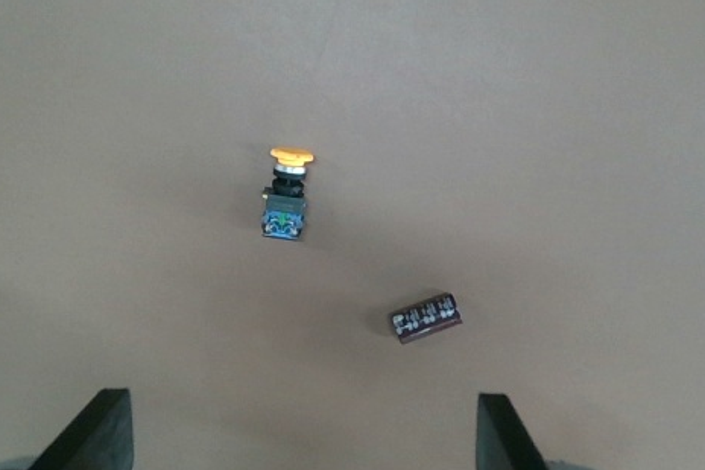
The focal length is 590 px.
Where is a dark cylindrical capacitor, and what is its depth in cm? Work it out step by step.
Pixel: (429, 318)
Edge pixels: (394, 329), (457, 306)
Apparent span = √((457 − 394)² + (329 − 306)²) = 67 px
Actual span ≈ 6.2 cm
Distance from the camera = focal length × actual span ÷ apparent span = 590 × 6.2 ÷ 67 = 54.6 cm
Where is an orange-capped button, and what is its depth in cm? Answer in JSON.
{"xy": [286, 198], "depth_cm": 52.4}
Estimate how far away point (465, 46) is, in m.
0.531
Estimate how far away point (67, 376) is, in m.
0.578
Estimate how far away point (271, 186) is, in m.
0.549
